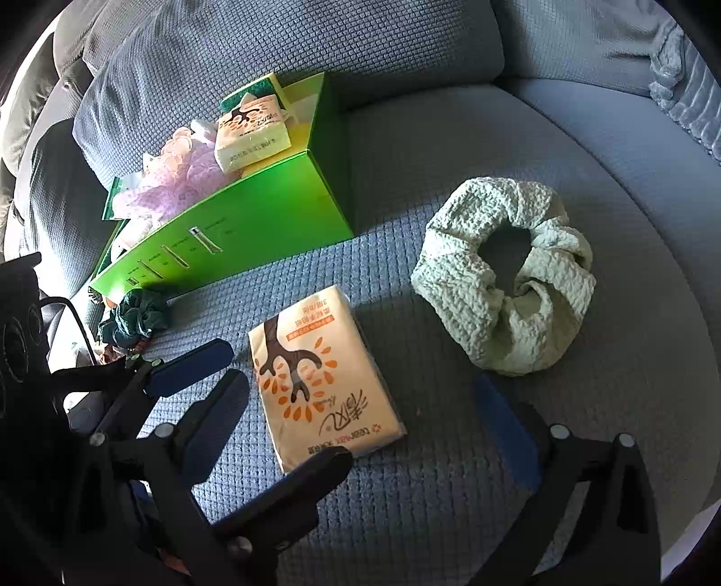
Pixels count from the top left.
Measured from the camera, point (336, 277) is 162 millimetres away.
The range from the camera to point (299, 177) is 133 millimetres.
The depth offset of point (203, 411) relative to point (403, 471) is -25 millimetres.
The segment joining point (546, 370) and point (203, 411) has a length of 140 millimetres.
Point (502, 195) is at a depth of 121 millimetres.
